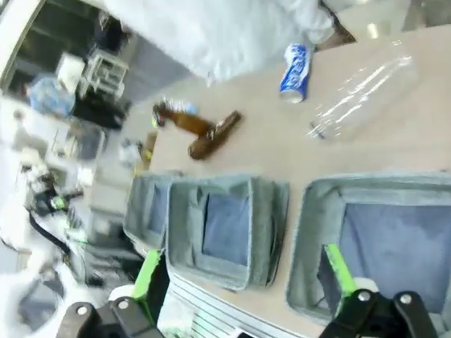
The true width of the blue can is 50mm.
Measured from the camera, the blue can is 605mm away.
